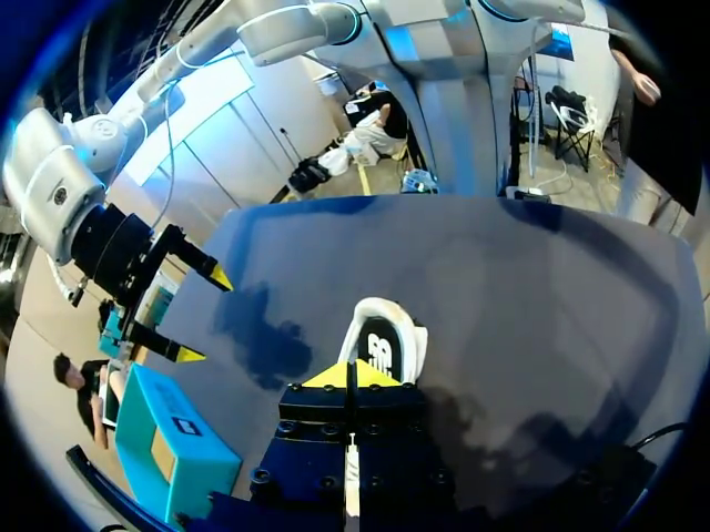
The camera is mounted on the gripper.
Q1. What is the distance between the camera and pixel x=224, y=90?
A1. roughly 98.7cm

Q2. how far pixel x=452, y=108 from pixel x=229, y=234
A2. roughly 83.9cm

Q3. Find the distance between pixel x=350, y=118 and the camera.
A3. roughly 216.8cm

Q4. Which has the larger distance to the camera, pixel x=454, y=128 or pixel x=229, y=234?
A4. pixel x=229, y=234

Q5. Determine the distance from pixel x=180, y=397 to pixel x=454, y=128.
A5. roughly 102.9cm

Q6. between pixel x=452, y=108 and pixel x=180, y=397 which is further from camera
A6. pixel x=452, y=108

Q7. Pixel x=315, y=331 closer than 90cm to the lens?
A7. yes

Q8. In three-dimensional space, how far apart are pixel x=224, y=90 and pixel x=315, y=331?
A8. roughly 158.2cm

